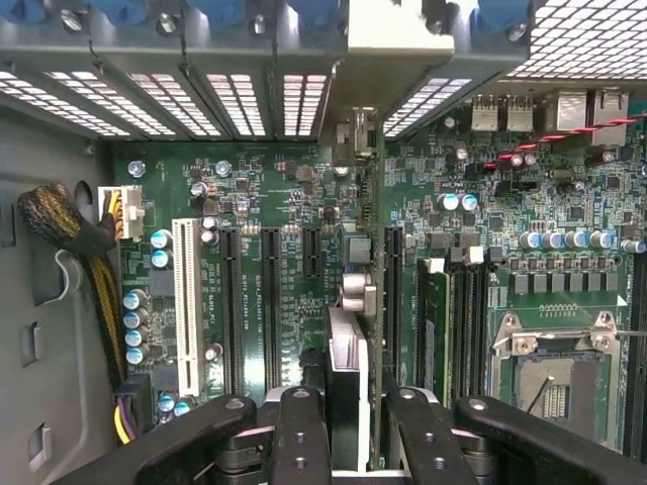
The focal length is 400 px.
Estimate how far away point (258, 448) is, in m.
0.097
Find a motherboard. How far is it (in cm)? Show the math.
Position in the image: (506, 260)
Edges: (122, 276), (632, 287)
Size in the image = sqrt((632 - 122)^2 + (287 - 276)^2) = 510 px
Real size: about 27.4 cm
Depth = focal length * real size / size in the image = 400 * 27.4 / 510 = 21.5 cm
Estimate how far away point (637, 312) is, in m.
0.219
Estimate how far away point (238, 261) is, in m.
0.199
